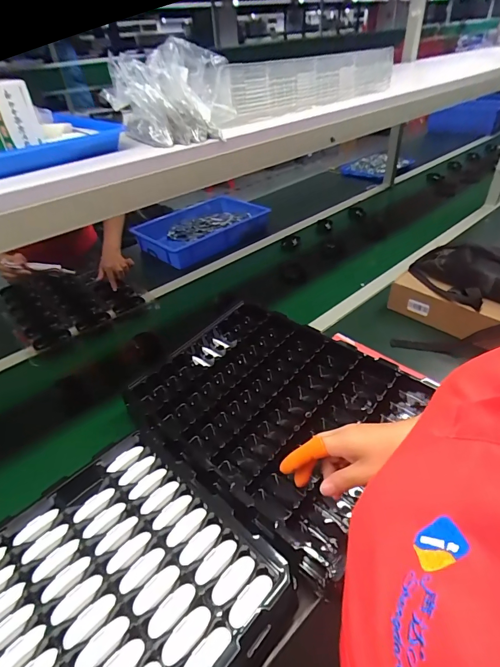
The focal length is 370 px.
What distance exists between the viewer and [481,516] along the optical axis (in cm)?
17.3

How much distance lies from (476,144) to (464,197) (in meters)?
0.98

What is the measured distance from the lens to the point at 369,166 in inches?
76.28

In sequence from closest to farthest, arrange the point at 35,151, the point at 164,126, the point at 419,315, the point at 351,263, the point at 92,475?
the point at 35,151
the point at 164,126
the point at 92,475
the point at 419,315
the point at 351,263

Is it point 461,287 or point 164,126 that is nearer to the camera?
point 164,126

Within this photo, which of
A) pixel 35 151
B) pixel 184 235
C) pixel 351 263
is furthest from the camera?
pixel 184 235

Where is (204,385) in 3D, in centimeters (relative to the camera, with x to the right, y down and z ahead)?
(-8.5, 9.8, 70.3)

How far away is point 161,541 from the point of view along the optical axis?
1.626 ft

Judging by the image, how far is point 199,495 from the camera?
1.755 ft

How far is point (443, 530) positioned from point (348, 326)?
0.76 meters

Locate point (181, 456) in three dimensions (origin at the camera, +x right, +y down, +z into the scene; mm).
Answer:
(-108, 192, 582)

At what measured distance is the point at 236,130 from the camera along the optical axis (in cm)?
61.1

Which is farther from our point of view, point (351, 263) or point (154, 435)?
point (351, 263)

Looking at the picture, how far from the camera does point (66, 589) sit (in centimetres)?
45.8

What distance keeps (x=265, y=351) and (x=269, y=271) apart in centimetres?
43.2

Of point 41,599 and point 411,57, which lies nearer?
point 41,599

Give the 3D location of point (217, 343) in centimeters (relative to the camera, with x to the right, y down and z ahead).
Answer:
(-6.7, 2.1, 77.8)

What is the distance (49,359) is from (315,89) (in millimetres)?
813

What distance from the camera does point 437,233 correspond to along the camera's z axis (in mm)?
1303

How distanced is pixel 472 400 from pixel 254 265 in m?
0.98

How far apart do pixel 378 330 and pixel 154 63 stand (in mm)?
693

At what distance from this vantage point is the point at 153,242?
1223mm

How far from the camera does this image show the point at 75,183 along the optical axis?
43.1 cm
